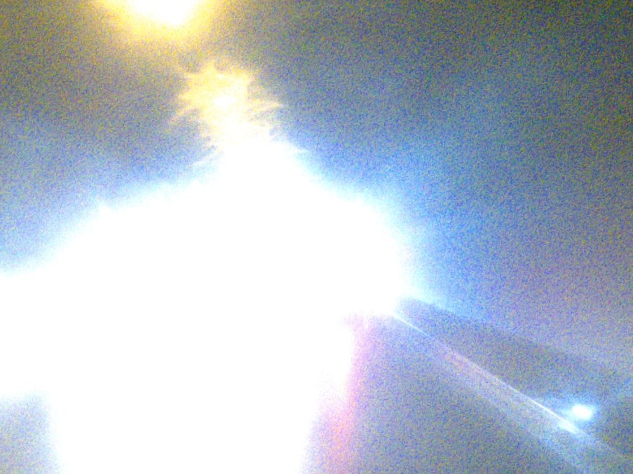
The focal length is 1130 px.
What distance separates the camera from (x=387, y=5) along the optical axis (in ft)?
58.2

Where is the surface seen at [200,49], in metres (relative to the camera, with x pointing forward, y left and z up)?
(20.37, 2.08, 3.20)

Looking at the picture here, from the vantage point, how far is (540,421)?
33.4 feet

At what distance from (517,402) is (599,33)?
436 centimetres

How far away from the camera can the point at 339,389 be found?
27.0 metres

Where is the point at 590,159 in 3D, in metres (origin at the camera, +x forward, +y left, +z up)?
(15.39, -3.74, 1.01)

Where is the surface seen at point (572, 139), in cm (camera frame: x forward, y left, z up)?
(1596, -362, 131)

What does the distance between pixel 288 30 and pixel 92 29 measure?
10.2 feet

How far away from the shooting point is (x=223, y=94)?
84.6 feet

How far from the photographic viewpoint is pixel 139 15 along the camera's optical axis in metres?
17.7

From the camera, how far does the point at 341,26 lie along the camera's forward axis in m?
18.0

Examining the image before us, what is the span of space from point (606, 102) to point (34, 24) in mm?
8891

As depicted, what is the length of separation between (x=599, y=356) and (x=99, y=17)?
9.13m

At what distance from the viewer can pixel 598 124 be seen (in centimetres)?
1451

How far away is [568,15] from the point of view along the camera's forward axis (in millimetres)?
14623

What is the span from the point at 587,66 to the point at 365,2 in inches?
181

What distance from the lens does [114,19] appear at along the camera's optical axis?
58.3 feet
